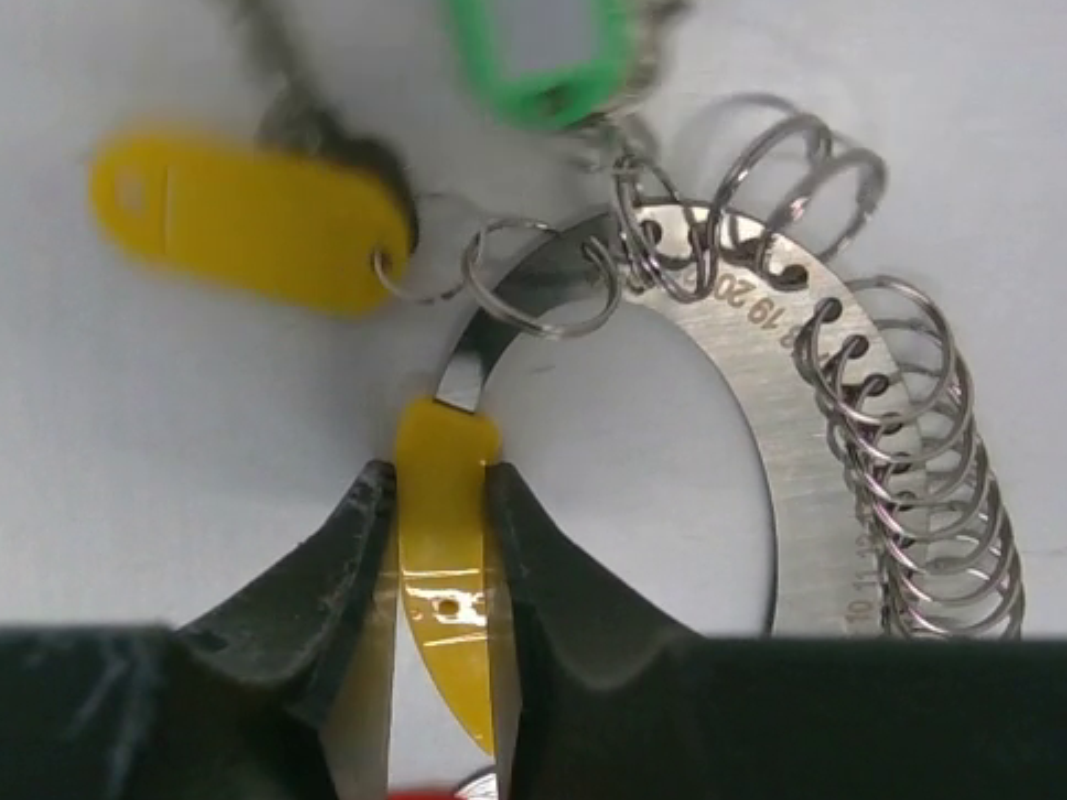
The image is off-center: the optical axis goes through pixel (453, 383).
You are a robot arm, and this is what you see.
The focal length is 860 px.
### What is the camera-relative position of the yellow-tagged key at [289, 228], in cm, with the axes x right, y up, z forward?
-2.5, 2.3, 13.0

